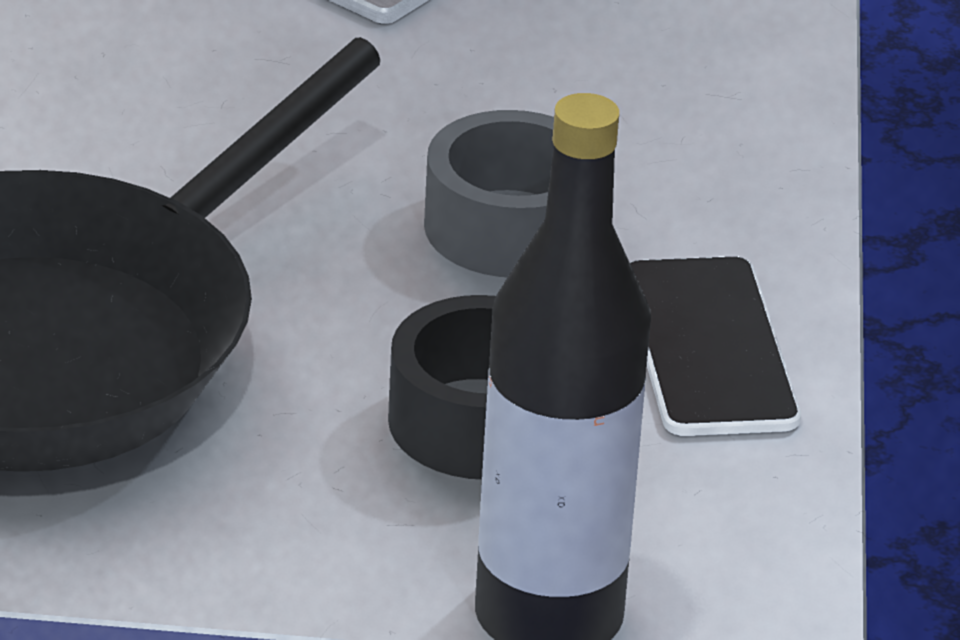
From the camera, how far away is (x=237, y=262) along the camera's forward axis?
2.153 metres

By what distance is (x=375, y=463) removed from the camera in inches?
82.24

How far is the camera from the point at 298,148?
232.7 cm

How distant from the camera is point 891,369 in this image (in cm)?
360.1

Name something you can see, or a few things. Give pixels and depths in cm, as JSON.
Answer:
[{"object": "bottle", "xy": [564, 405], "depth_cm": 187.6}]

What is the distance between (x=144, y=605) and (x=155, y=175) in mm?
386

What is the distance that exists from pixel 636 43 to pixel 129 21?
12.32 inches

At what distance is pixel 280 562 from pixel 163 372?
0.549ft

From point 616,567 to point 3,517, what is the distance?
325 millimetres

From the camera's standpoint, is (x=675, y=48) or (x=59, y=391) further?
(x=675, y=48)

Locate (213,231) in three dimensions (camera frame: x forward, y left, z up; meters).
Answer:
(2.176, 0.147, 0.049)

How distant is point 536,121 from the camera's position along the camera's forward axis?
2275 mm

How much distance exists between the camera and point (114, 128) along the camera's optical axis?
2.335m

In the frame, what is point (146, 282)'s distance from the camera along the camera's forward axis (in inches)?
86.77

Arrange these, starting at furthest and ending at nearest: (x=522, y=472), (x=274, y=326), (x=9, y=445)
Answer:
(x=274, y=326), (x=9, y=445), (x=522, y=472)

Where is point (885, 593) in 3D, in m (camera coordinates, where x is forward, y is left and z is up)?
(3.343, -0.343, -0.232)

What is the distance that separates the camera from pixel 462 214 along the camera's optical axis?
2217 millimetres

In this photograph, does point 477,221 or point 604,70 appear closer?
point 477,221
